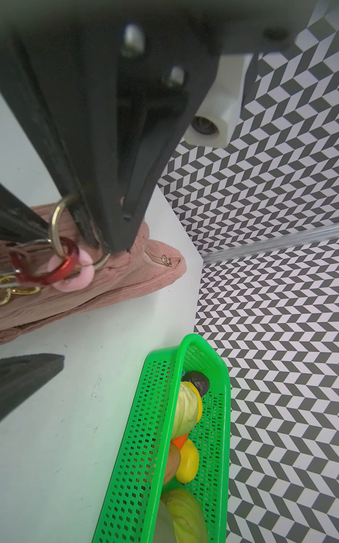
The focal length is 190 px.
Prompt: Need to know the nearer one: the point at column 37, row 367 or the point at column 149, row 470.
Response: point at column 37, row 367

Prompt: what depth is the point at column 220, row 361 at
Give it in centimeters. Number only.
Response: 44.9

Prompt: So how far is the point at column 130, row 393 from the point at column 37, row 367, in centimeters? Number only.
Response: 30.5

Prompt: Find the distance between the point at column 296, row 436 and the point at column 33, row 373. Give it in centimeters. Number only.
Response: 49.9

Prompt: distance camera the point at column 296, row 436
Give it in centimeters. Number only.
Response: 37.3

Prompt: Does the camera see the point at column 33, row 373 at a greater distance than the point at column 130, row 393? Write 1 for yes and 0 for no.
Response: 0

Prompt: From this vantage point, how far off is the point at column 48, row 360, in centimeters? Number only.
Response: 8.0

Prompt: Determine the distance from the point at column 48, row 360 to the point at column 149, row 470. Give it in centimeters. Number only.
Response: 27.0

